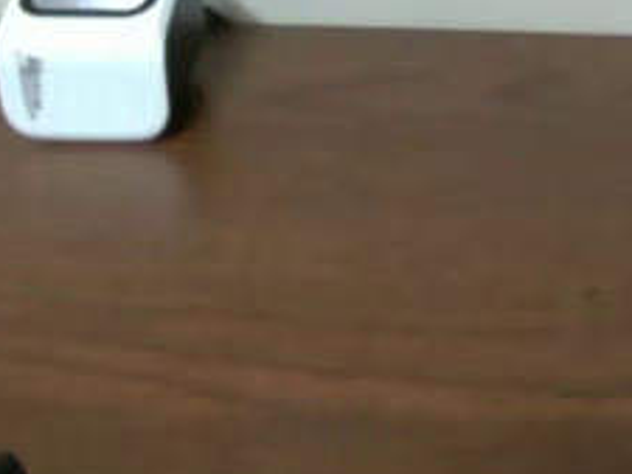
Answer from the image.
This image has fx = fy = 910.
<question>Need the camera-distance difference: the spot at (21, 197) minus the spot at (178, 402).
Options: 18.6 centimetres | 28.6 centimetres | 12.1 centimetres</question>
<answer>12.1 centimetres</answer>
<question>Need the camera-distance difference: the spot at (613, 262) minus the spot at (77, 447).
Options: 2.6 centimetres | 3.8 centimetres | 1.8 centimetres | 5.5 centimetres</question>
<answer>5.5 centimetres</answer>
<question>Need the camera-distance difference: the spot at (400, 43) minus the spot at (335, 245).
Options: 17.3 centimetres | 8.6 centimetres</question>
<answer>17.3 centimetres</answer>
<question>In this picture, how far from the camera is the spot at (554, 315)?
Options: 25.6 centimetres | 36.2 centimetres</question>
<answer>36.2 centimetres</answer>
